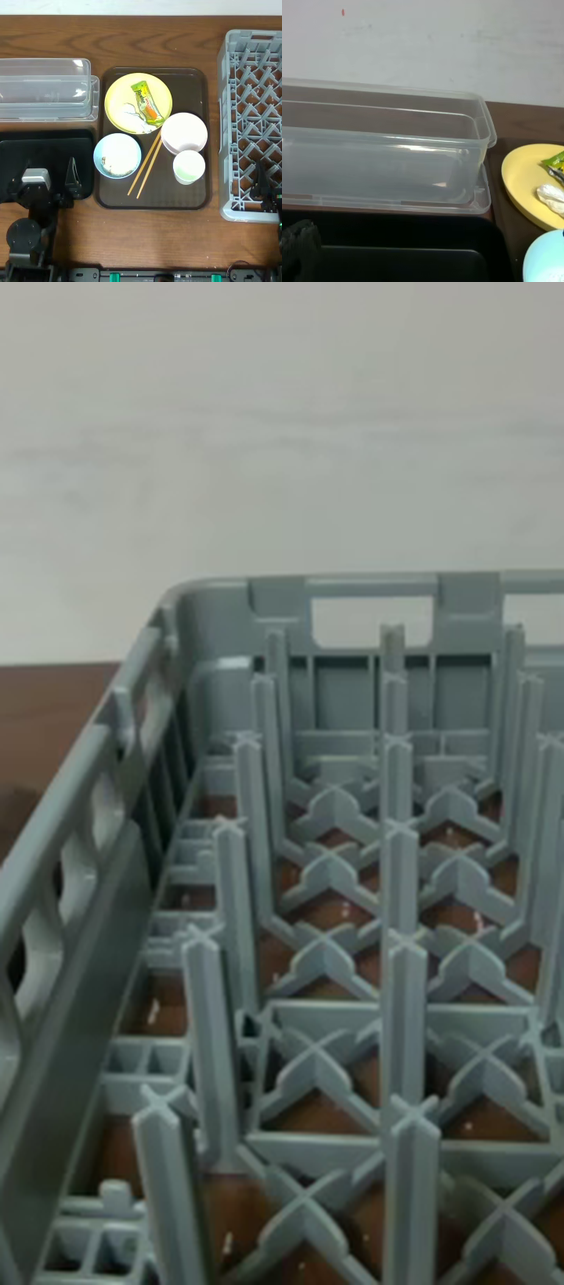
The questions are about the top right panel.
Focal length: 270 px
Q: For the fingertips to meet the black tray @ (406,243), what sideways, vertical and forward/back shift is required?
A: 34 millimetres left / 142 millimetres down / 124 millimetres forward
Q: What's the z-distance of the plate @ (524,183) from the camera?
A: 364 millimetres
Q: Operator check: the plate @ (524,183) left or right of TCP?
A: Right
